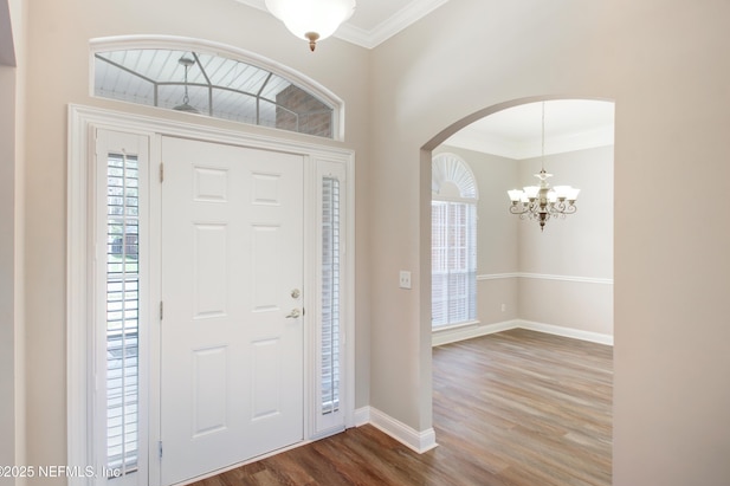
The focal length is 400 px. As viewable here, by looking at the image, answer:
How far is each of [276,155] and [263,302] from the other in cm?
101

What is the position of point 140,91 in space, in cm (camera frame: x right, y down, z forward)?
(-131, -89, 235)

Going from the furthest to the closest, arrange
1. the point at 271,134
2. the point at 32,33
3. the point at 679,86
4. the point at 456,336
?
the point at 456,336, the point at 271,134, the point at 32,33, the point at 679,86

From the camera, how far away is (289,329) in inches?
112

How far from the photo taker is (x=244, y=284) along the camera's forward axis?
2.64 m

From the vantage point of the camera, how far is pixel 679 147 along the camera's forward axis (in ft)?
5.39

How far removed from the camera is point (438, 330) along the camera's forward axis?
5.56m

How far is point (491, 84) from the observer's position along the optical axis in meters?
2.37

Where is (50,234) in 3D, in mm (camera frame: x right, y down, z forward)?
(-1599, -42, 2045)

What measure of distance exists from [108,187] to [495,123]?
4713 mm

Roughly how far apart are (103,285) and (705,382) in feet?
9.41

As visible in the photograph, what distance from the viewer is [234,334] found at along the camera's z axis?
8.58ft

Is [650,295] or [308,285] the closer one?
[650,295]

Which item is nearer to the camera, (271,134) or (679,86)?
(679,86)

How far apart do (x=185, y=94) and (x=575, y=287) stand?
18.5ft

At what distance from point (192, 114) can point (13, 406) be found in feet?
5.61

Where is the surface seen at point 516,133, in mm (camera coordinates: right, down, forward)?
(2252, -1634, 5882)

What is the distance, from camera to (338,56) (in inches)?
121

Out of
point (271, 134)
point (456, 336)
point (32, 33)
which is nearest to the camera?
point (32, 33)

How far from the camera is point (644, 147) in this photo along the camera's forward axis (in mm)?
1751

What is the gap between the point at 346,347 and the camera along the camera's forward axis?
3083 millimetres

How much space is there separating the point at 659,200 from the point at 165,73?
8.96 ft

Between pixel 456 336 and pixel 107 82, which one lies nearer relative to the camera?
pixel 107 82
